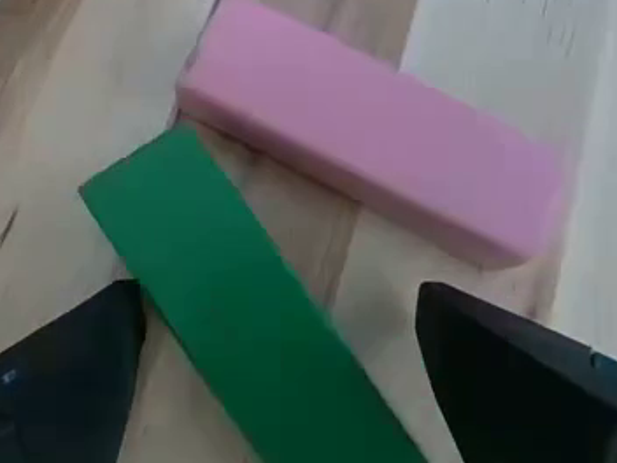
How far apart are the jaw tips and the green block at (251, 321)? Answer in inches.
Estimated at 0.8 inches.
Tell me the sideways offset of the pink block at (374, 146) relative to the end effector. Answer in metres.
Something like 0.012 metres to the right.
